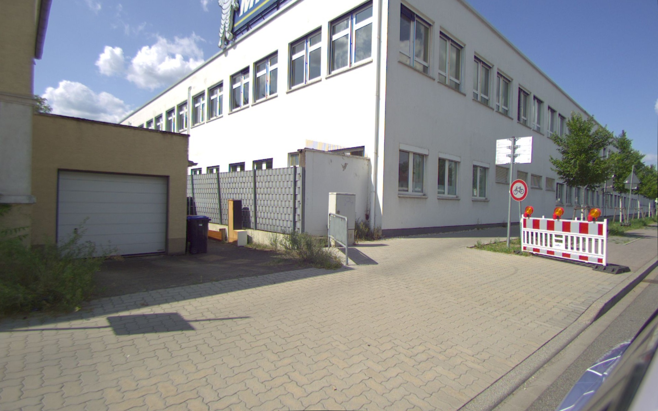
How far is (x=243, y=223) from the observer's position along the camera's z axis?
12.6 meters

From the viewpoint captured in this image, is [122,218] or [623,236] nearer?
[122,218]

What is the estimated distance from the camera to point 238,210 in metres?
12.1

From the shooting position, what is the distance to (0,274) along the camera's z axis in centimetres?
483

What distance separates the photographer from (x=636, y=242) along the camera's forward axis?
1287 cm

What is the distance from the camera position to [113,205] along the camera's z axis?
8.79 m

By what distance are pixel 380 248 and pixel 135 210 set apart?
664cm

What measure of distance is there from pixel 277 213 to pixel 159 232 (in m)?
3.50

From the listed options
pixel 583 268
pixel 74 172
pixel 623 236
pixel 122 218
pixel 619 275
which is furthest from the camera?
pixel 623 236

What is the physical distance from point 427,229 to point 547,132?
15.9 m

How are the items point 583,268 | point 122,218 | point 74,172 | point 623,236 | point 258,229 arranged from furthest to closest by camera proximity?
point 623,236 > point 258,229 > point 122,218 > point 74,172 > point 583,268

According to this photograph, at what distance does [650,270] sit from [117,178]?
1300cm

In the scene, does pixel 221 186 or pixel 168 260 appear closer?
pixel 168 260

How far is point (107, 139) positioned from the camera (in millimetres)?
8402

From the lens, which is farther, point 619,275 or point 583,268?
point 583,268

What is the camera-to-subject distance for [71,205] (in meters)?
8.19

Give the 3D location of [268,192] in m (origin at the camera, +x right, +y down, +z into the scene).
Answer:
(-1.90, -0.30, 11.46)

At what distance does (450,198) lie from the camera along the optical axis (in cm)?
1476

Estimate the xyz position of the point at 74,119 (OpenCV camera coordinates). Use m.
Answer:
(-5.83, -1.85, 7.93)

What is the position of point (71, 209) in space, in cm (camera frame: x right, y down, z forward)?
(-609, 18, 819)

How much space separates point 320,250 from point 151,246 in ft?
15.8

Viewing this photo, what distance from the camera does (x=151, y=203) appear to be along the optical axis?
30.8 ft

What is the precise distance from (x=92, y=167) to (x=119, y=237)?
5.99 ft
